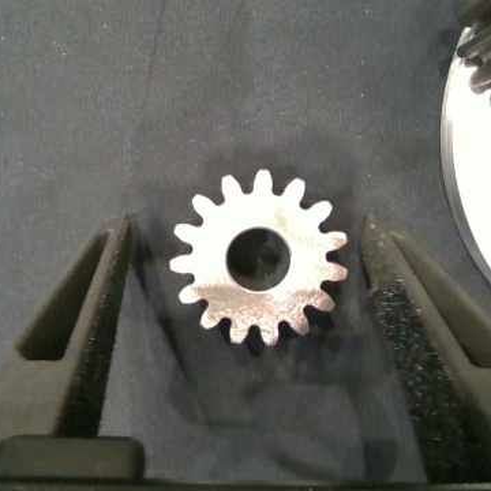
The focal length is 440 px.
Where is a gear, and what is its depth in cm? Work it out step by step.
Location: (265, 304)
Edge pixels: (259, 172), (259, 326)
Apparent size = 326 − 172 = 154 px
Physical size ≈ 3.7 cm
Depth = focal length × physical size / apparent size = 440 × 3.7 / 154 = 10.6 cm
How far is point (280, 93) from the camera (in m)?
0.126
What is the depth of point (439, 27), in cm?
12.1
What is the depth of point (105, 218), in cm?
13.2
